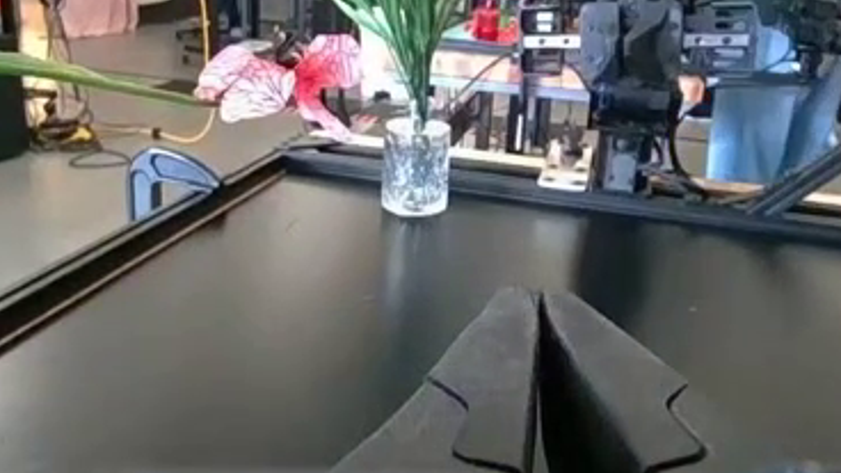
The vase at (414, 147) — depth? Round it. about 68 centimetres
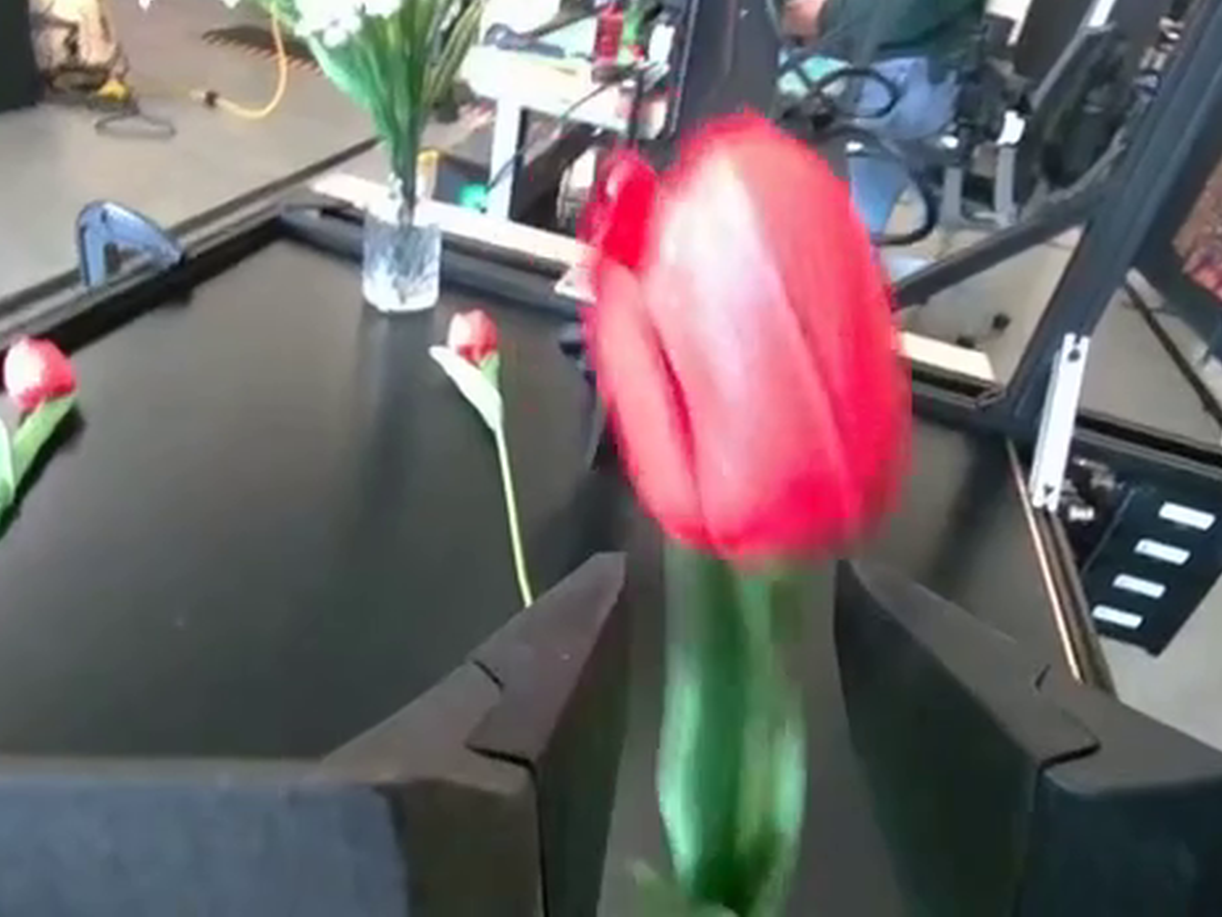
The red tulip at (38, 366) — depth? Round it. about 52 centimetres
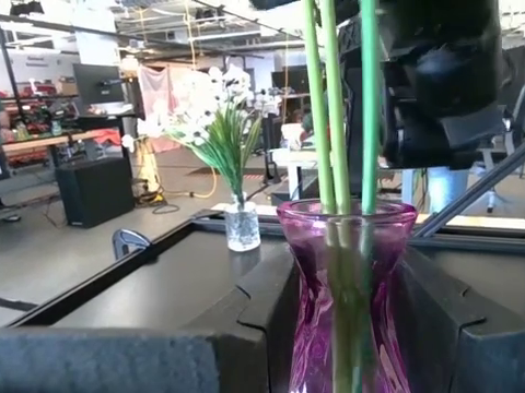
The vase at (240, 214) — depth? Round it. about 67 centimetres
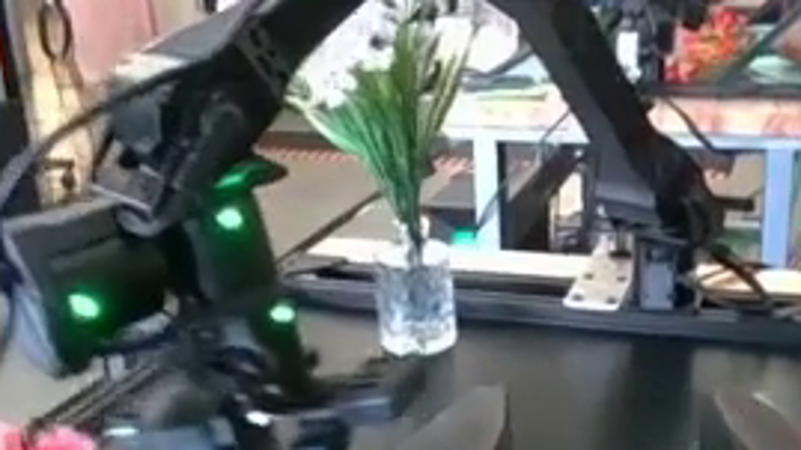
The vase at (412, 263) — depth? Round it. about 78 centimetres
